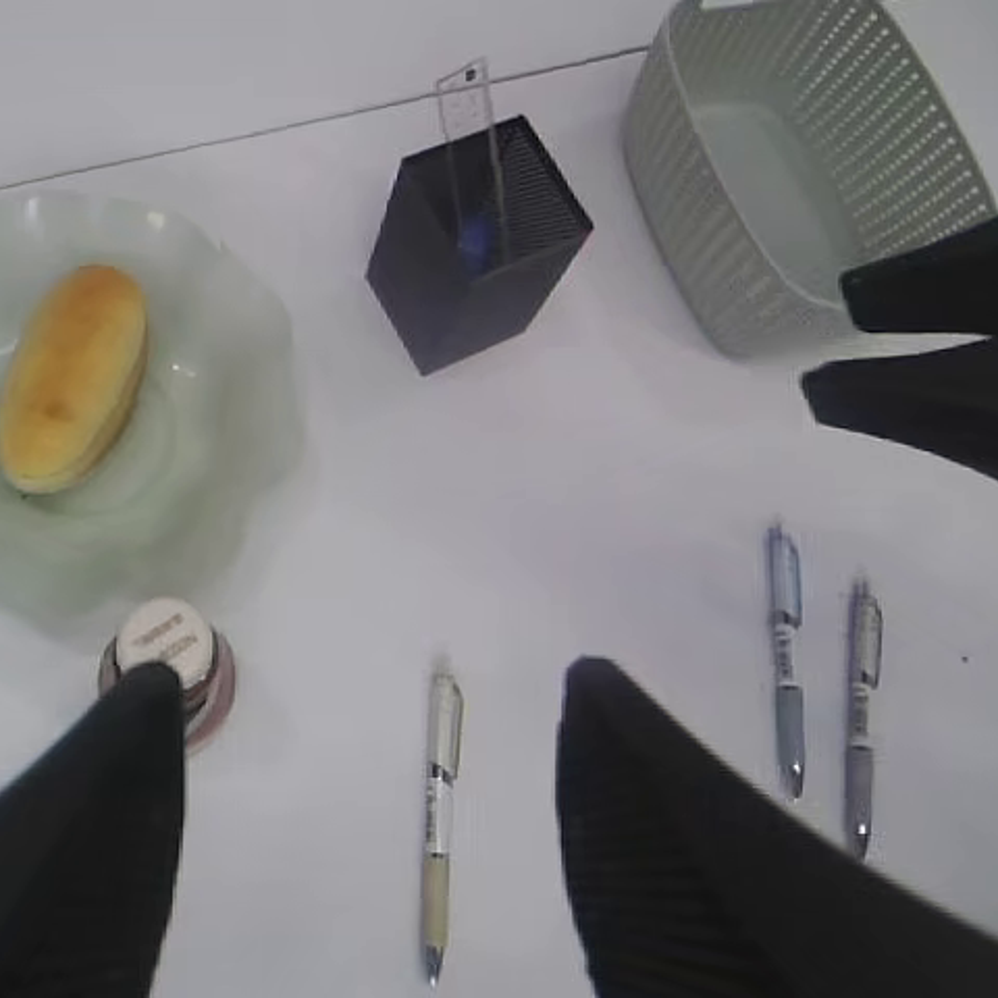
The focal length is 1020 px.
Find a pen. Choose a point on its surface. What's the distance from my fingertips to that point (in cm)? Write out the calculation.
Where the fingertips would meet: pixel (373, 735), depth ≈ 12.0 cm
Pen: pixel (784, 566), depth ≈ 56.2 cm
Ahead = object depth − fingertip depth = 56.2 − 12.0 = 44.2 cm
Right of the fingertips ≈ 23.3 cm
Down from the fingertips ≈ 2.3 cm
Distance = √(ahead² + right² + down²) = √(44.2² + 23.3² + 2.3²) = 50.0 cm
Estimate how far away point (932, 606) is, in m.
0.573
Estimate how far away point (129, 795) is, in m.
0.095
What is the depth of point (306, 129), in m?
0.615
